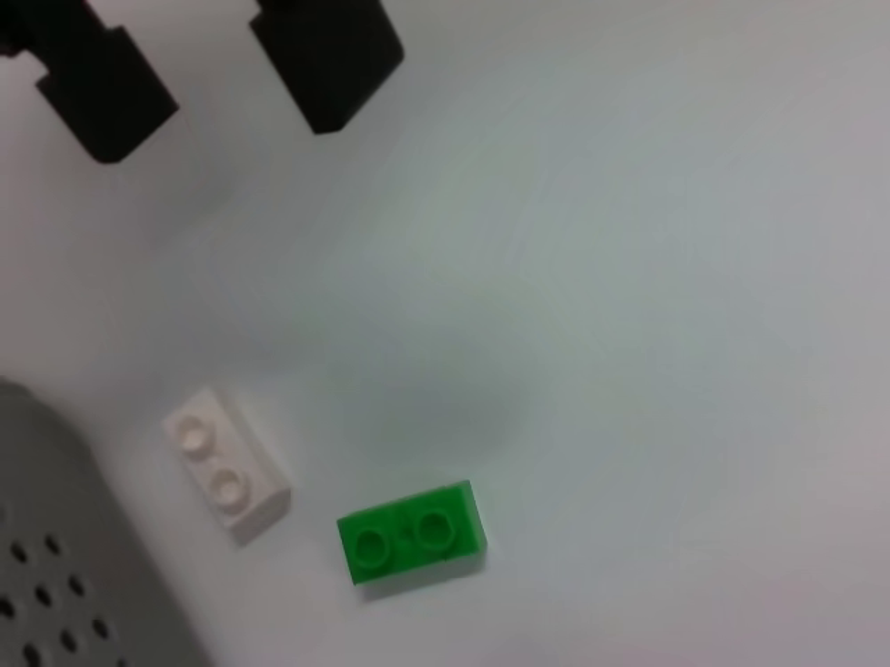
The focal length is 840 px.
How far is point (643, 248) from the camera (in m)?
0.192
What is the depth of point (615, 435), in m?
0.191
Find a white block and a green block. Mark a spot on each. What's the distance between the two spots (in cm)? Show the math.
White block: pixel (245, 489), depth ≈ 19.7 cm
Green block: pixel (434, 527), depth ≈ 18.9 cm
Difference across the image ≈ 4.4 cm
Depth difference = 19.7 − 18.9 = 0.8 cm
Distance = √(difference across the image² + depth difference²) = √(4.4² + 0.8²) = 4.5 cm
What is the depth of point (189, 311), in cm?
21.7
